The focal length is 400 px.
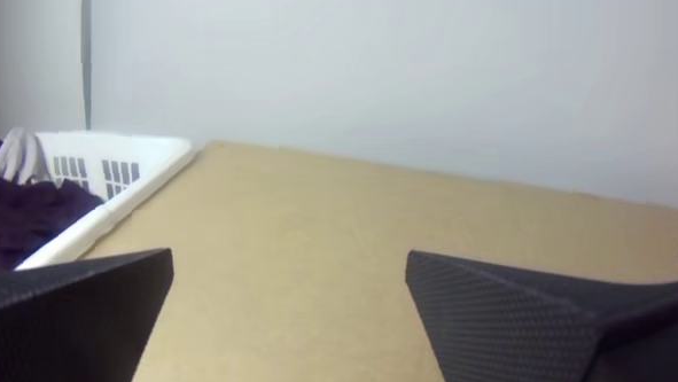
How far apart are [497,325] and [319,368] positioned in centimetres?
19.3

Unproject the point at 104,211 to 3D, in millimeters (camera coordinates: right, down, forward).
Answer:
(-221, 23, 330)

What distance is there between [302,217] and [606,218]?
431 millimetres

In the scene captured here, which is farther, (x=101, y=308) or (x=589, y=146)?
(x=589, y=146)

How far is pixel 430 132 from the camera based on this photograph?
664mm

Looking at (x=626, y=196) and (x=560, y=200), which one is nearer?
(x=560, y=200)

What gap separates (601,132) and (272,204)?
0.606 metres

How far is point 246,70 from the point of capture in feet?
2.172

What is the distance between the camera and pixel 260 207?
415 millimetres

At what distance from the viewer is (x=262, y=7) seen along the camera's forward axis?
2.000 ft

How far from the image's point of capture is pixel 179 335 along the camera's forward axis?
9.51 inches

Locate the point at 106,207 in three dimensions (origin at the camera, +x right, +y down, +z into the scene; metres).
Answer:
(-0.224, 0.019, 0.337)

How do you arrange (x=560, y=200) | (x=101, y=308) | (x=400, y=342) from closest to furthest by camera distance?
(x=101, y=308) < (x=400, y=342) < (x=560, y=200)

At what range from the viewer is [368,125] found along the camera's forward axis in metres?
0.674

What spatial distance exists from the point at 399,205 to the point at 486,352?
0.382 metres

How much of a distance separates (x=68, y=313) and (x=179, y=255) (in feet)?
0.933

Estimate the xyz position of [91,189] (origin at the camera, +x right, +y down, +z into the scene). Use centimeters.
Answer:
(-41.3, 0.4, 57.2)

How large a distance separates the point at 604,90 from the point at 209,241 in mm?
680

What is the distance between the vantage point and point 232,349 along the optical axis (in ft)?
0.789

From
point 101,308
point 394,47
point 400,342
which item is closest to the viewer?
point 101,308

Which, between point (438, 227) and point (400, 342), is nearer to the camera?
point (400, 342)

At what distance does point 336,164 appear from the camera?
0.544 m

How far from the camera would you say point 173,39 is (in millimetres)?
654
